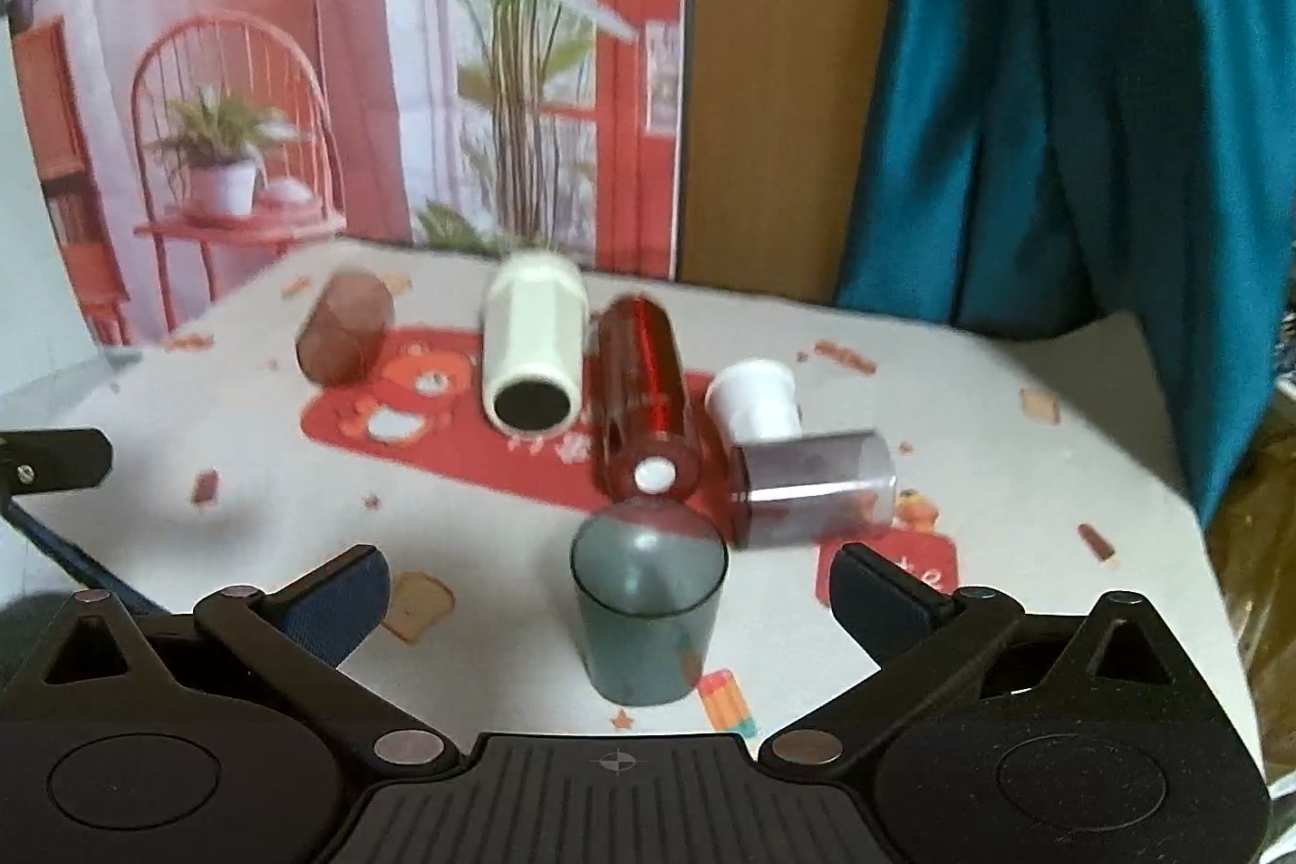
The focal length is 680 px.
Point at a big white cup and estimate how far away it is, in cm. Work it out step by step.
Location: (533, 351)
Opposite edges: (481, 342), (587, 344)
Size in the image = √((587 − 481)² + (344 − 342)²) = 106 px
Physical size ≈ 7.8 cm
Depth = focal length × physical size / size in the image = 680 × 7.8 / 106 = 50.0 cm
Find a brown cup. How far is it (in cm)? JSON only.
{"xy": [344, 339], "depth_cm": 51.3}
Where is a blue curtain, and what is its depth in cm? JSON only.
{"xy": [1076, 56], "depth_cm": 36.9}
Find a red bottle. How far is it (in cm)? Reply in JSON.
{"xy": [646, 405], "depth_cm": 43.3}
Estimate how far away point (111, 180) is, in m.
0.92
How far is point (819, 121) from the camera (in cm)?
62.7
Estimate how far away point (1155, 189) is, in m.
0.35
